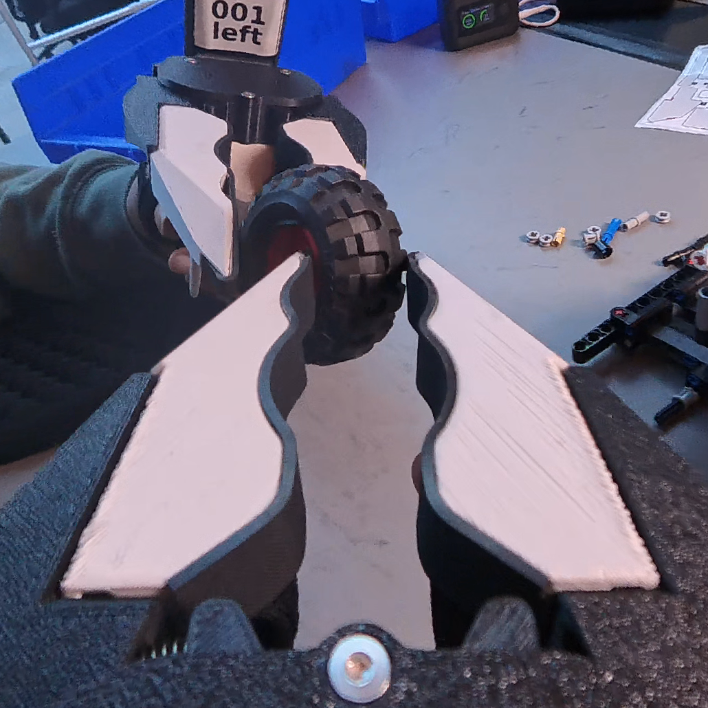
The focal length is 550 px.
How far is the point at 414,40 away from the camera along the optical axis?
600 mm

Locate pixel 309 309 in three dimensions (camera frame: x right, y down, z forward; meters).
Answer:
(-0.010, -0.011, 0.129)

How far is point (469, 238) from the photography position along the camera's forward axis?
339 mm

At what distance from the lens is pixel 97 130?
1.800 feet

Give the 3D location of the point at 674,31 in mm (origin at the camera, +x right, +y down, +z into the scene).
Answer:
(284, -288, 461)

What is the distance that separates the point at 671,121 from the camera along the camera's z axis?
36.8 centimetres

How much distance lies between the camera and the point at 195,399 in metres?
0.090

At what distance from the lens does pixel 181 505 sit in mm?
74

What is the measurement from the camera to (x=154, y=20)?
0.570m

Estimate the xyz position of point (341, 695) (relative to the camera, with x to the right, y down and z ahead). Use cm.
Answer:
(-0.1, 3.1, 5.3)

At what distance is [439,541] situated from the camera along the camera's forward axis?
74 mm

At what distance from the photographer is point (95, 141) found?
1.568 feet
